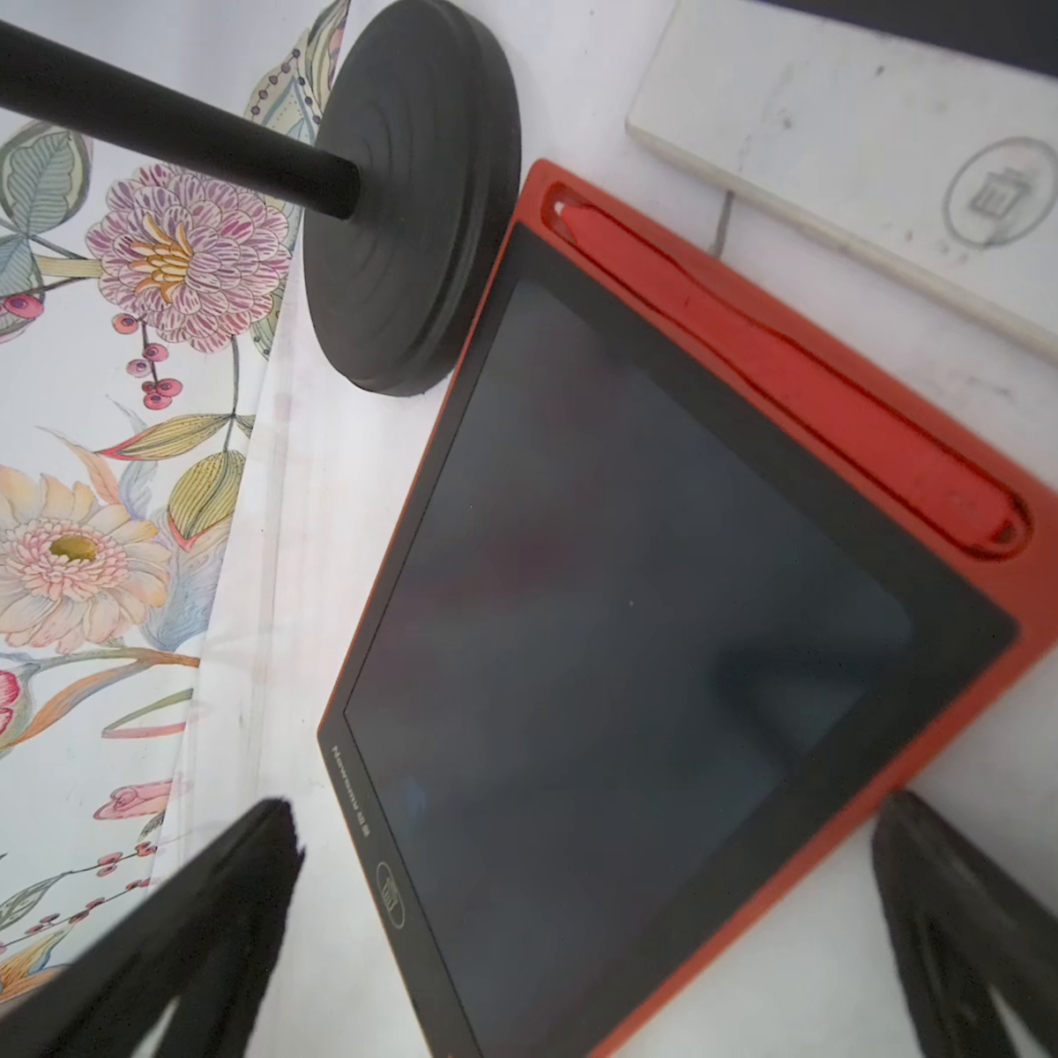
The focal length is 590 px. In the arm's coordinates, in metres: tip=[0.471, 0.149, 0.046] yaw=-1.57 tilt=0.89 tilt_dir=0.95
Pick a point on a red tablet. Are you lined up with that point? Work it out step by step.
Red tablet: pixel (718, 582)
Where the gripper would land if lowered vertically: (700, 783)
Error right in the image ≈ 0.004 m
Error up in the image ≈ 0.038 m
Image right, in the arm's axes = (cos(yaw), sin(yaw)) = (cos(-1.57), sin(-1.57)) = (0.001, -1.000)
Image up, in the arm's axes = (-sin(yaw), cos(yaw)) = (1.000, 0.001)
Move = error right · image right + error up · image up = 0.004 · (0.001, -1.000) + 0.038 · (1.000, 0.001) = (0.038, -0.004) m
Target = tip + move = (0.471, 0.149) + (0.038, -0.004) = (0.509, 0.145) m
Distance to move = √(0.038² + (-0.004)²) = 0.038 m
Lined up (within 0.02 m)? 0.038 ≥ 0.02, so no
